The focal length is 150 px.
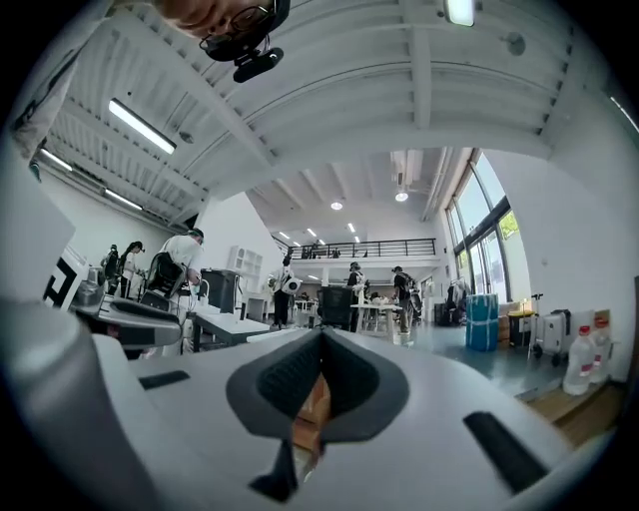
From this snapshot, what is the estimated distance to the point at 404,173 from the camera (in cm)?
469.4

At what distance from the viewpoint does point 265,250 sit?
4.90m

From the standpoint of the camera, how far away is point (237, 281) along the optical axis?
8.094 feet

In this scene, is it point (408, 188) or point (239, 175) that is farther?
point (408, 188)

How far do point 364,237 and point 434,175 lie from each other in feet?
12.43

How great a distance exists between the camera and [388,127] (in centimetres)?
129.7

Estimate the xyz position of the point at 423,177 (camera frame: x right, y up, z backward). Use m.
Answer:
(3.735, 2.929, -4.680)

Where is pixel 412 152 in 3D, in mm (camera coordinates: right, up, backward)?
(2818, 3278, -3834)

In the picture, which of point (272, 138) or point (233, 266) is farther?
point (233, 266)

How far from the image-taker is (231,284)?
2.33 meters

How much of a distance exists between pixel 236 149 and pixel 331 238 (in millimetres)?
5816

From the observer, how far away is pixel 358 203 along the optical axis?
22.942 ft

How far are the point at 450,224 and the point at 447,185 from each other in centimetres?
161.6

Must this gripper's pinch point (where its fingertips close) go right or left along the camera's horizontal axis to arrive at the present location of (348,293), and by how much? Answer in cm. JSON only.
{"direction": "right", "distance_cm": 40.0}

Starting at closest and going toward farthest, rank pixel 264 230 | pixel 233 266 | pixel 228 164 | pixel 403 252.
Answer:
pixel 228 164 < pixel 233 266 < pixel 264 230 < pixel 403 252

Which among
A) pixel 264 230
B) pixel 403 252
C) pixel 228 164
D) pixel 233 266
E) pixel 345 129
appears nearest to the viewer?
pixel 345 129

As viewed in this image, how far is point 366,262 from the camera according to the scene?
257.70 inches

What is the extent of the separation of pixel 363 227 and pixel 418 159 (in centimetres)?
362.4

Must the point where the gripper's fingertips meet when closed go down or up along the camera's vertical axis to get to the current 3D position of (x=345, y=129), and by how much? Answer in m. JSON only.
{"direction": "up", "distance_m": 1.537}

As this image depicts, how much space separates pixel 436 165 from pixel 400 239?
131.38 inches

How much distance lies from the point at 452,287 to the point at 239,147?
6524mm

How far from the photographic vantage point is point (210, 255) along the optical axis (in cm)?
299.6

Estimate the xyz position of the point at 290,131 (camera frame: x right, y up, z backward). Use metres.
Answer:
(-0.417, 1.519, -1.517)

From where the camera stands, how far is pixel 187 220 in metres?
3.48

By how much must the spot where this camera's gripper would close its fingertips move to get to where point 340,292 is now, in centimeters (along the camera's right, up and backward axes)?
(27.8, -55.7, -227.0)

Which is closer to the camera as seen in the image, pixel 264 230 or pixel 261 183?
pixel 261 183

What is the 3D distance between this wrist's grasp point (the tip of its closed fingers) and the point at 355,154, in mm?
1910
